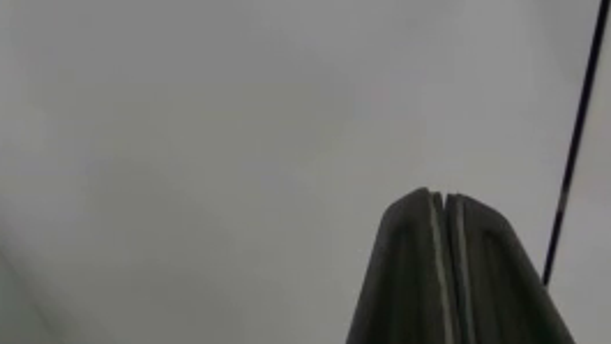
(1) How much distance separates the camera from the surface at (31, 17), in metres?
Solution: Roughly 0.353 m from the viewpoint.
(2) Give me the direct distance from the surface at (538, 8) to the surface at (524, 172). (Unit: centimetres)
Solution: Best guess: 8.7 cm.
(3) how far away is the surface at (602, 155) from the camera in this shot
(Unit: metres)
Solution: 0.319 m, roughly.
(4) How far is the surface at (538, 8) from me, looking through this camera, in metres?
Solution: Maybe 0.277 m.
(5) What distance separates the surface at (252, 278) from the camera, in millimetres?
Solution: Approximately 463 mm.
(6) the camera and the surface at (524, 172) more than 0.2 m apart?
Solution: Yes.
